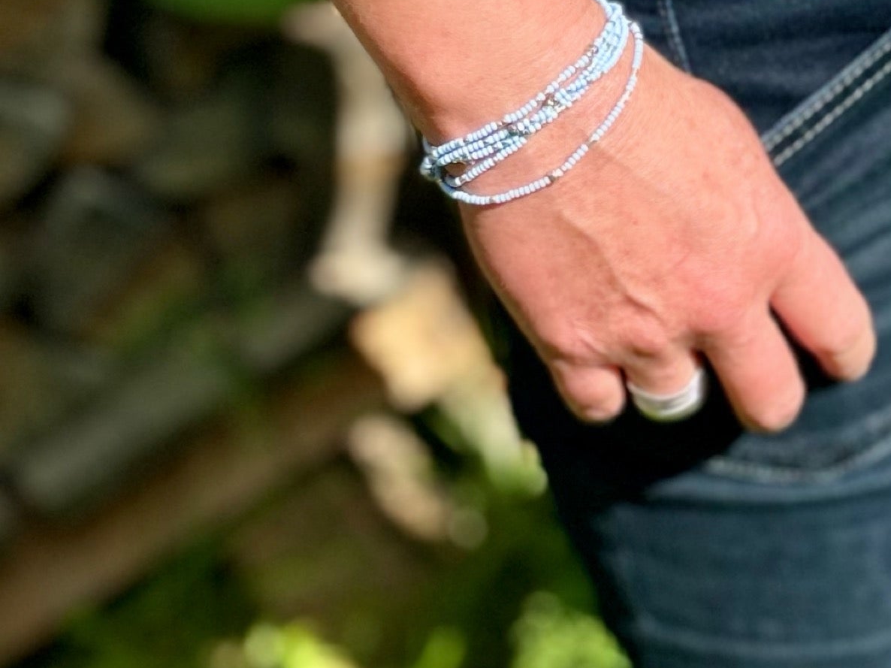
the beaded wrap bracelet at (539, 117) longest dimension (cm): 6.4
